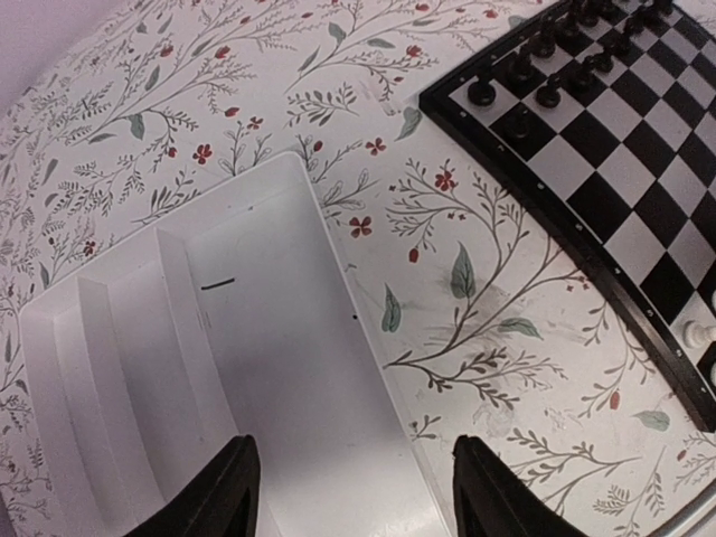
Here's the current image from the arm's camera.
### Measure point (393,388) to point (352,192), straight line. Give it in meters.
Roughly 0.118 m in a straight line.

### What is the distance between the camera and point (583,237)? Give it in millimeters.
Close to 184 mm.

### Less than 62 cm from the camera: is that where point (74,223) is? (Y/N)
Y

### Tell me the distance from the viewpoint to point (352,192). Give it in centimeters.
It's about 23.1 cm away.

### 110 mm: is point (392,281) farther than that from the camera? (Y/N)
Y

